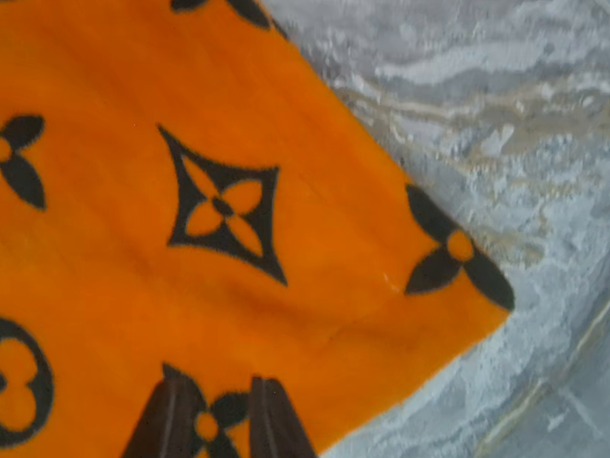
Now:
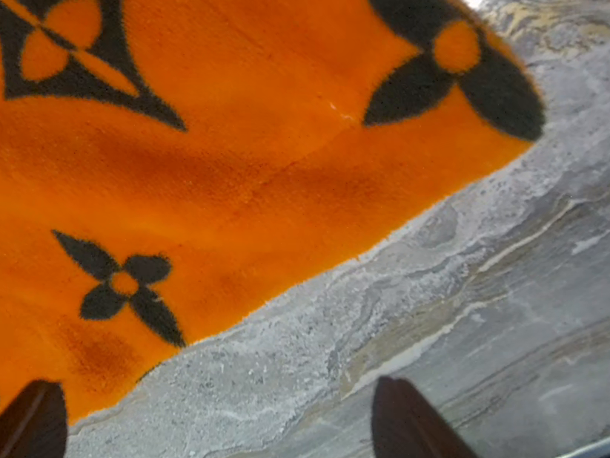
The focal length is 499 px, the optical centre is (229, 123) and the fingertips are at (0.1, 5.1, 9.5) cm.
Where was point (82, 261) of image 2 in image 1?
[179, 398]
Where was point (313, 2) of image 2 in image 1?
[380, 208]
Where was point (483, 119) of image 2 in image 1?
[479, 291]
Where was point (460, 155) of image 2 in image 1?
[467, 319]
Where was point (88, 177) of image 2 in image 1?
[216, 309]
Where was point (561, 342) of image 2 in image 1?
out of view
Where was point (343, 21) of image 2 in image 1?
[396, 222]
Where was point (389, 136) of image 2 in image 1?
[421, 304]
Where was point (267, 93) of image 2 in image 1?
[347, 264]
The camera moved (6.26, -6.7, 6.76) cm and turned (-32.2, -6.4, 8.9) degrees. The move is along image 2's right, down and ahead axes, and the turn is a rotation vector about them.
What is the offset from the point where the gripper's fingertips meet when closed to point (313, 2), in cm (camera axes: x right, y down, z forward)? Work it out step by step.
Match in image 1: (380, 208)
Lens distortion: small
Without the rotation = (380, 208) rotated by (32.2, 6.4, -8.9) degrees = (449, -120)
Disparity in x = 449 - 313 = 136 px
Pixels from centre = 449 - 229 = 220 px
Depth = (focal length * move right - pixels from centre * move ahead) / disparity = (499 * 6.26 - 220 * 6.76) / 136 = (3123.74 - 1487.2) / 136 = 1636.54 / 136 = 12.0 cm
Right of the camera: about 2.0 cm
Down from the camera: about -2.7 cm
Offset = (right, down, depth) - fingertips = (2.0, -2.7, 12.0) - (0.1, 5.1, 9.5) = (1.9, -7.8, 2.5) cm
Between the fingers? no
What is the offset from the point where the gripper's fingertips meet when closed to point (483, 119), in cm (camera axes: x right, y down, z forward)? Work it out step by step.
Match in image 1: (479, 291)
Lens distortion: small, but non-square pixels can throw off triangulation
Depth by eye: about 13.5 cm
Right of the camera = (x - centre x) * depth / focal length = (483 - 229) * 13.5 / 499 = 6.9 cm
Down from the camera = (y - centre y) * depth / focal length = (119 - 123) * 13.5 / 499 = -0.1 cm
Offset = (right, down, depth) - fingertips = (6.9, -0.1, 13.5) - (0.1, 5.1, 9.5) = (6.8, -5.2, 4.0) cm
Between the fingers? no
